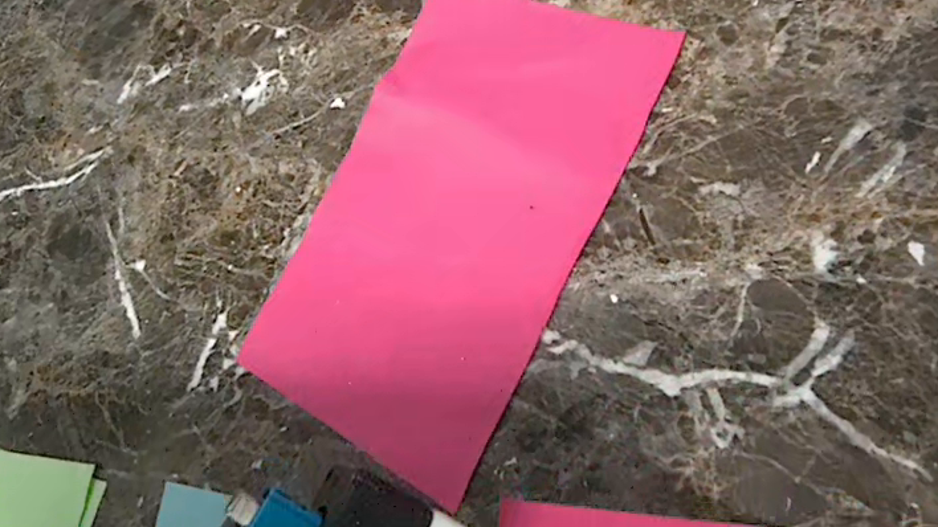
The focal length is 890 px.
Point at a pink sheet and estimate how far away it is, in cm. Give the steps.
Location: (410, 306)
Edges: (344, 436), (558, 9)
Apparent size = √((558 - 344)² + (436 - 9)²) = 478 px
True size ≈ 20.6 cm
Depth = focal length × true size / apparent size = 890 × 20.6 / 478 = 38.4 cm
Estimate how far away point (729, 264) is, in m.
0.336
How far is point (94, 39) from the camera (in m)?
0.601
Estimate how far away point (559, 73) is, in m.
0.406
